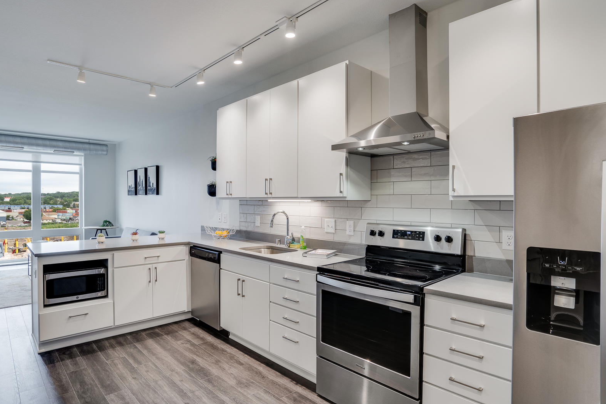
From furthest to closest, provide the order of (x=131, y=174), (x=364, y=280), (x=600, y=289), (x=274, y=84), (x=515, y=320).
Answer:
(x=131, y=174) > (x=274, y=84) > (x=364, y=280) > (x=515, y=320) > (x=600, y=289)

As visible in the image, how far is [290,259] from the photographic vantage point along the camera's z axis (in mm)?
2728

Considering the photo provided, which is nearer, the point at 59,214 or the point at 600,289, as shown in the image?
the point at 600,289

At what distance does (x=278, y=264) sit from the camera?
2753mm

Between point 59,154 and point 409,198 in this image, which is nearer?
point 409,198

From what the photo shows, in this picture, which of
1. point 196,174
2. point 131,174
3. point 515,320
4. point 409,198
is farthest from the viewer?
point 131,174

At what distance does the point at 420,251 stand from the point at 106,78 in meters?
3.58

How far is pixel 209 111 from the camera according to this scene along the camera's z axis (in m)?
4.72

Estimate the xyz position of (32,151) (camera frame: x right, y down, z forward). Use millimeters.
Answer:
(-5594, -1036, 7219)

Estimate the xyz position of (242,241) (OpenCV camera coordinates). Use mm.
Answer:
(-686, 438, 3965)

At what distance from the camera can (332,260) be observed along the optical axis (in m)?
2.73

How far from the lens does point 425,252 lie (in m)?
2.45

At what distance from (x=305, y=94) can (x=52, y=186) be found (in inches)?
285

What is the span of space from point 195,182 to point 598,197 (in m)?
4.50

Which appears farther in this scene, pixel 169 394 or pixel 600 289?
pixel 169 394

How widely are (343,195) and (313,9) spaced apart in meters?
1.30

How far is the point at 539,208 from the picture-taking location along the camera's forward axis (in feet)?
4.56

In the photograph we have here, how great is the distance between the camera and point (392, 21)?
2523 mm

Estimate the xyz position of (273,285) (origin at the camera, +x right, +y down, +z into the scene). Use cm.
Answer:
(-23, 66, 279)

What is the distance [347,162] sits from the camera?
260cm

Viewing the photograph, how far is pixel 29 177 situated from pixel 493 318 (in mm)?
8823

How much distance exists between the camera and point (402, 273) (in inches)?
88.0

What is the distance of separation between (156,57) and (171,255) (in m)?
1.95
